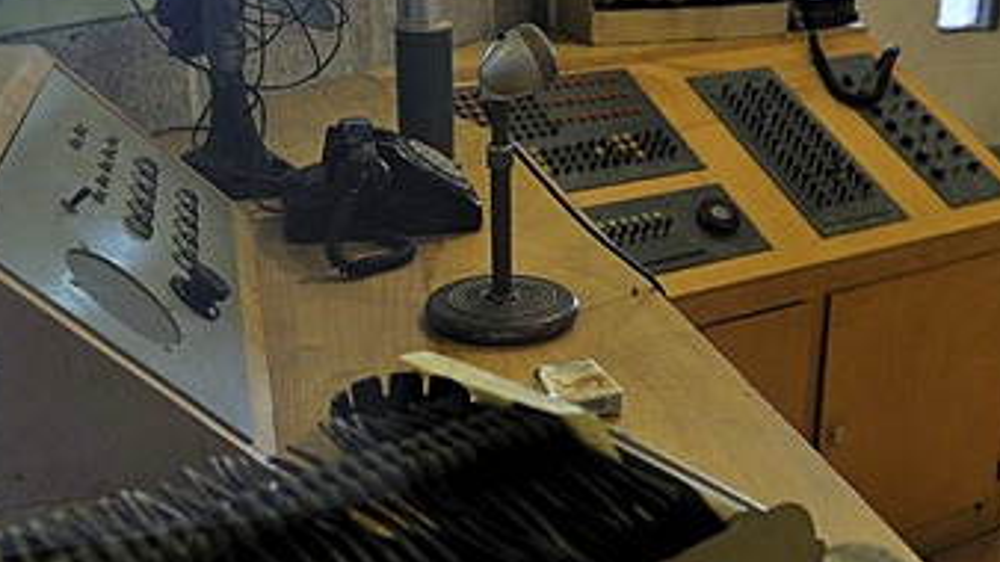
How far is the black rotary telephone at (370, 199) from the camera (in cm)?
165.1
